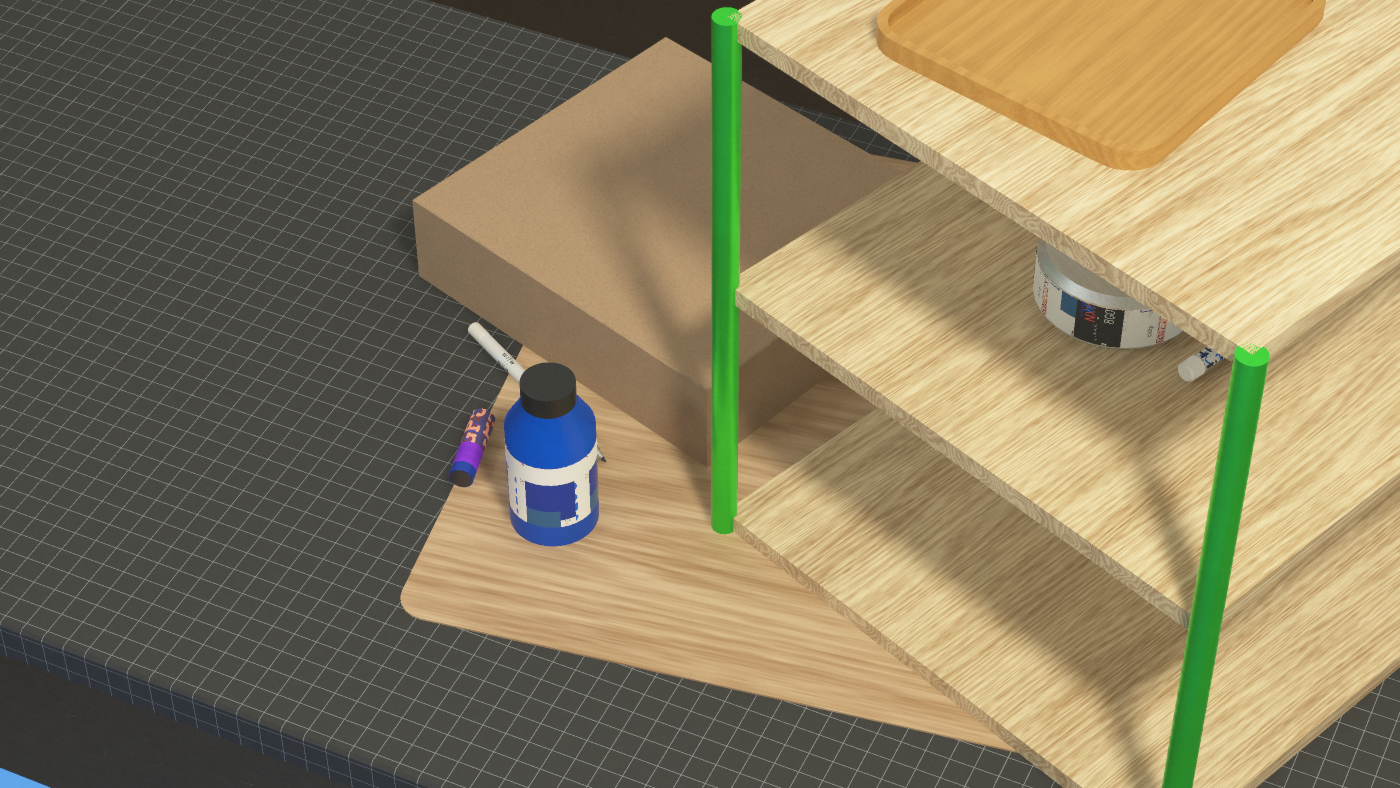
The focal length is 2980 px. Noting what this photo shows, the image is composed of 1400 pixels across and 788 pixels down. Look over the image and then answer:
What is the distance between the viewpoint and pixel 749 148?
1784 mm

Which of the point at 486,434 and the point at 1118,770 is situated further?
the point at 486,434

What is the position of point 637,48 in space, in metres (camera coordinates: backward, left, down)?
(-3.475, 0.073, -0.403)

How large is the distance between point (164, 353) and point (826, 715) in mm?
469

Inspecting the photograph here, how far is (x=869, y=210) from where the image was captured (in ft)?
5.12

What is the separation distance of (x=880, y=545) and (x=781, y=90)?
185.0 centimetres

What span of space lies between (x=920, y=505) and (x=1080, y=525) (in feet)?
0.82

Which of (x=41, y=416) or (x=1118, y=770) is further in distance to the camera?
(x=41, y=416)

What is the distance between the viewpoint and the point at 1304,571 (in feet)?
5.26

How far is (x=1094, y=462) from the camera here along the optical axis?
1.43 meters

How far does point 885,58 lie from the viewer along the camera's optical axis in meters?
1.38

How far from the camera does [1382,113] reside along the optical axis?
4.430 ft

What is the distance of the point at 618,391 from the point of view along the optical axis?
5.577 feet

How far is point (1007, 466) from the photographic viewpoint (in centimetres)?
142.5

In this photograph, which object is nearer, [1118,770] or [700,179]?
[1118,770]

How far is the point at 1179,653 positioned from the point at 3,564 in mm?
636

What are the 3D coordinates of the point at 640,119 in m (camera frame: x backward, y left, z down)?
(-1.804, 0.036, -0.166)
